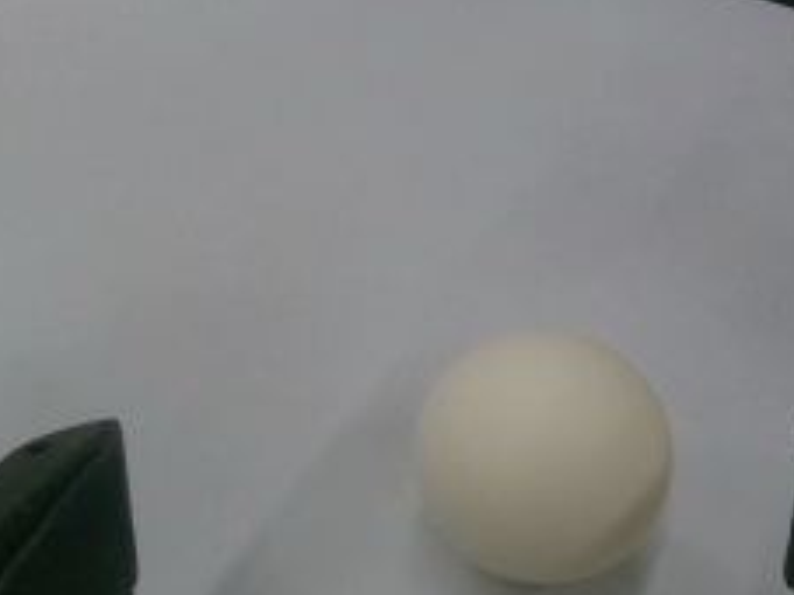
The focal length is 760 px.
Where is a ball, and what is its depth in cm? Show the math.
Location: (543, 453)
Edge pixels: (417, 458), (673, 458)
Size in the image = 673 - 417 = 256 px
Real size ≈ 3.8 cm
Distance from the camera = focal length * real size / size in the image = 760 * 3.8 / 256 = 11.3 cm
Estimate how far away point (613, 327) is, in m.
0.17
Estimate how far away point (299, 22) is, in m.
0.25
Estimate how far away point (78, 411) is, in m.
0.14
